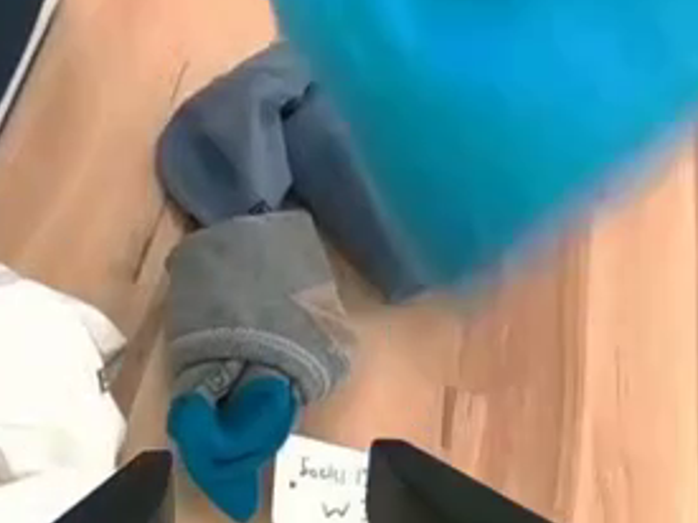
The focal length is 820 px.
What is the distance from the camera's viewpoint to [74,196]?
0.366 m

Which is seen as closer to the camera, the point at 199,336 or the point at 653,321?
the point at 199,336

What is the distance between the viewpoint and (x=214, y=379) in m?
0.295

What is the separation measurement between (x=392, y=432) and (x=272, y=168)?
124 mm

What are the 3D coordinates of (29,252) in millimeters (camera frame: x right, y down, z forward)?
(-140, -4, 344)

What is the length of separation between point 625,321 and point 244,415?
7.83 inches

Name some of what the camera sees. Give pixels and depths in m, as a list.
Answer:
- white garment [6, 374]: 0.262 m

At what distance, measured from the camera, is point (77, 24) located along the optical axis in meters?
0.427

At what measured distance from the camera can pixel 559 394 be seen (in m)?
0.371

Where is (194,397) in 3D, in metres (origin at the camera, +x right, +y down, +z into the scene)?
(-0.055, 0.048, 0.286)

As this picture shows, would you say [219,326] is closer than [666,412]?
Yes

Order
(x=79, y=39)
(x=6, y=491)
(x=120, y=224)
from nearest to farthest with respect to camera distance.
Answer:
(x=6, y=491) → (x=120, y=224) → (x=79, y=39)

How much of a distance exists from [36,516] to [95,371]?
0.187ft

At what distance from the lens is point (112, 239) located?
0.359 m

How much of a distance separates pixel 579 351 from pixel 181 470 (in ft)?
0.612

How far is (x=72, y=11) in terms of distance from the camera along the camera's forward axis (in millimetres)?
431

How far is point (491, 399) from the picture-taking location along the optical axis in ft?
1.185

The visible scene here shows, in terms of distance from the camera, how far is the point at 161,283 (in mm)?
353
